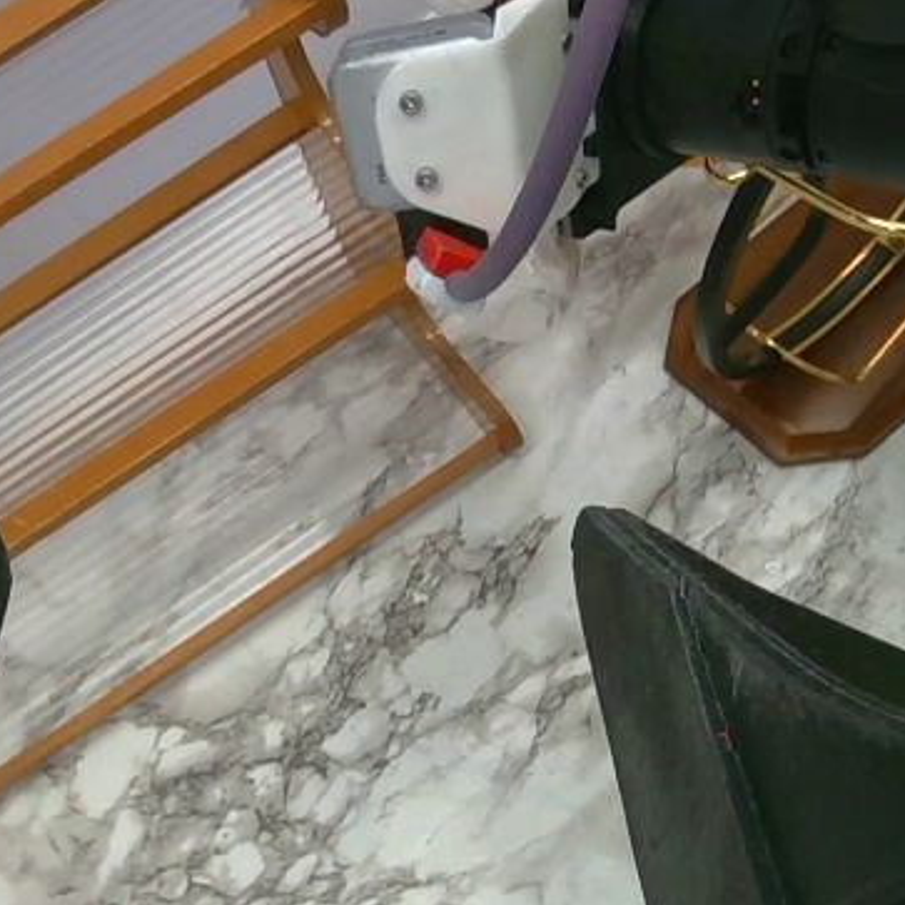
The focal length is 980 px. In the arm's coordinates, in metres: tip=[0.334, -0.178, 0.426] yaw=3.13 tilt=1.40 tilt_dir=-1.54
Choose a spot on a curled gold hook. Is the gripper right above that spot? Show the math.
Curled gold hook: at (893, 233)
Going straight down, the gripper lands at: (506, 834)
Error right in the image ≈ 0.160 m
Error up in the image ≈ 0.148 m
Image right, in the arm's axes = (cos(yaw), sin(yaw)) = (cos(3.13), sin(3.13)) = (-1.000, 0.012)
Image up, in the arm's axes = (-sin(yaw), cos(yaw)) = (-0.012, -1.000)
Move = error right × image right + error up × image up = 0.160 × (-1.000, 0.012) + 0.148 × (-0.012, -1.000) = (-0.162, -0.146) m
Goal = tip + move = (0.334, -0.178) + (-0.162, -0.146) = (0.172, -0.324) m
Distance to move = √((-0.162)² + (-0.146)²) = 0.218 m
Lined up (within 0.02 m)? 0.218 ≥ 0.02, so no
